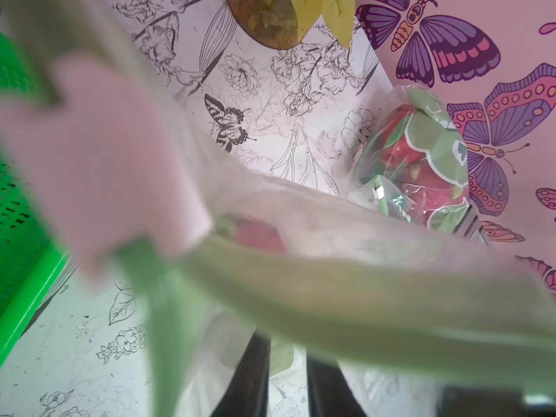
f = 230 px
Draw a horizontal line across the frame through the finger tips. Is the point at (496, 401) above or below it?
below
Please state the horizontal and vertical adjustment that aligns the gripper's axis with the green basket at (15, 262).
left: 272 mm, down: 65 mm
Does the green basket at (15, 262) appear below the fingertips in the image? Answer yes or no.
no
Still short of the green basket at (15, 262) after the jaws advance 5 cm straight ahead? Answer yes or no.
yes
